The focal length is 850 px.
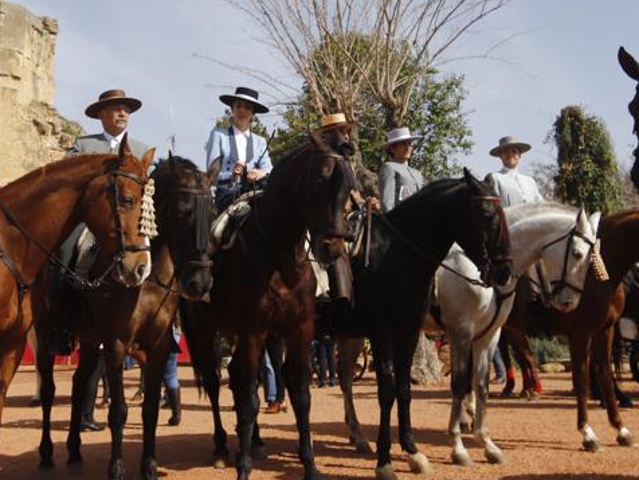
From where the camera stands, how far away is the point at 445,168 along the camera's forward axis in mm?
26772

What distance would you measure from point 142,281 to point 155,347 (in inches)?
28.5

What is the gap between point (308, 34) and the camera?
15.2 m

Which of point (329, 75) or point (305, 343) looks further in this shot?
point (329, 75)

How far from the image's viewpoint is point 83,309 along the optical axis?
6.49 meters

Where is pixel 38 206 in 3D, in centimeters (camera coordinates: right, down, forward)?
(-183, -22, 540)

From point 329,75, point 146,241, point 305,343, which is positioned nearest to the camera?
point 146,241

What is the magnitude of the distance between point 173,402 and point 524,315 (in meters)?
4.21

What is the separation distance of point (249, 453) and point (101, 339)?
53.1 inches

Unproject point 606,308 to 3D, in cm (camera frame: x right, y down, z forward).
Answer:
(279, 64, 857)

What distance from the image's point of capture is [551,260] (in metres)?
8.34

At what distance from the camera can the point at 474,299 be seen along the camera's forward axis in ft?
25.1

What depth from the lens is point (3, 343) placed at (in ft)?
17.4

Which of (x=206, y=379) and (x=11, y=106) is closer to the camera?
(x=206, y=379)

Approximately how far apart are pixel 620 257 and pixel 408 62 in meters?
7.13

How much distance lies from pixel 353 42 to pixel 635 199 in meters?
24.1

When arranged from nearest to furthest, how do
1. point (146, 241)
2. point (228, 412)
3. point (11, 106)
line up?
1. point (146, 241)
2. point (228, 412)
3. point (11, 106)

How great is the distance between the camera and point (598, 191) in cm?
2695

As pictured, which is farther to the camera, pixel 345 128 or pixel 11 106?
pixel 11 106

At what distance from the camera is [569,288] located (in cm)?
791

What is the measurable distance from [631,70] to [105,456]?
18.9 ft

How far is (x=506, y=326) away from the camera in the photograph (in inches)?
431

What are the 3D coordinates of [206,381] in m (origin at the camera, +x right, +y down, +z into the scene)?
(-0.99, 1.19, 7.37)
